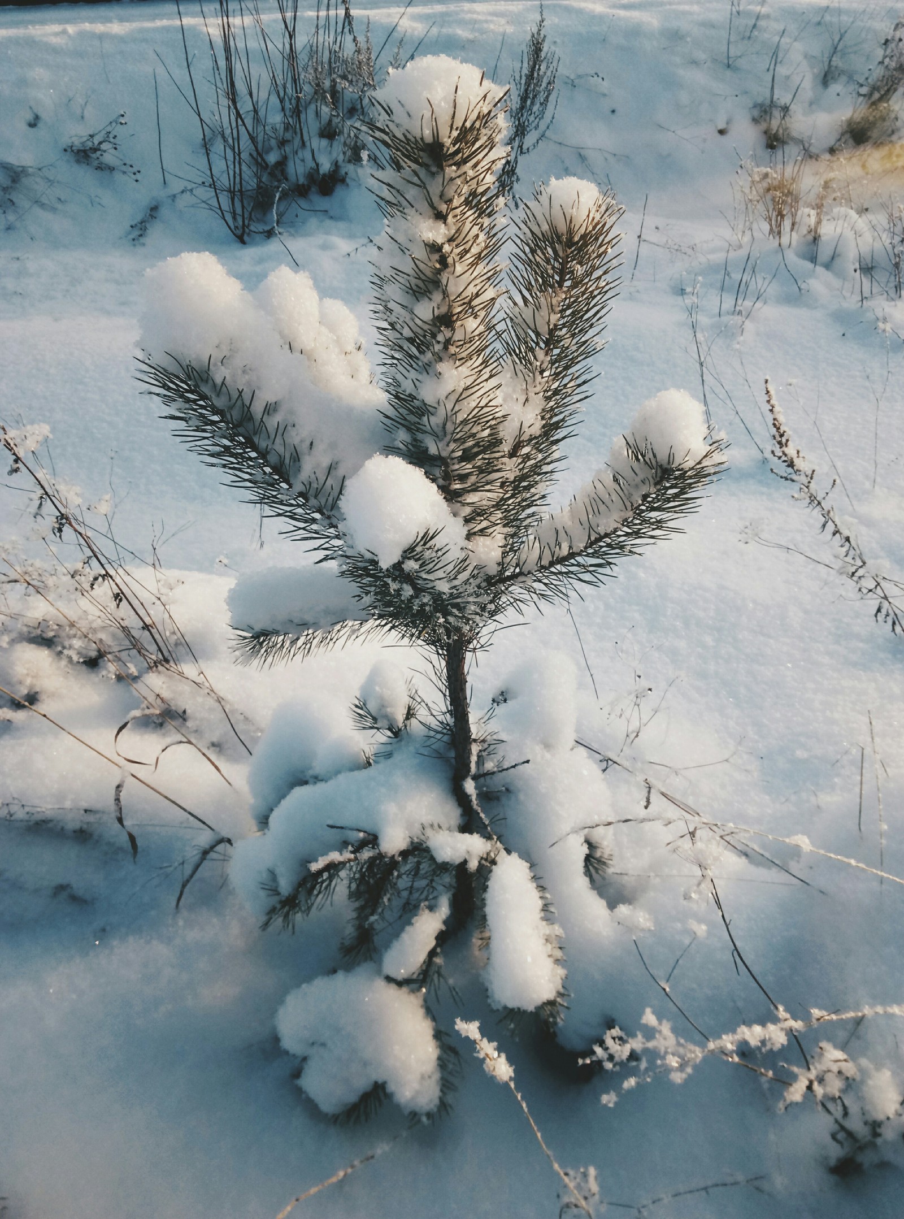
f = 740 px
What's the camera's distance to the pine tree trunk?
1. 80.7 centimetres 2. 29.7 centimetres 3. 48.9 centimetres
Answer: 3
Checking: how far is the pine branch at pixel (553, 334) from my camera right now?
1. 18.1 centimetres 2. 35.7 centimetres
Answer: 2
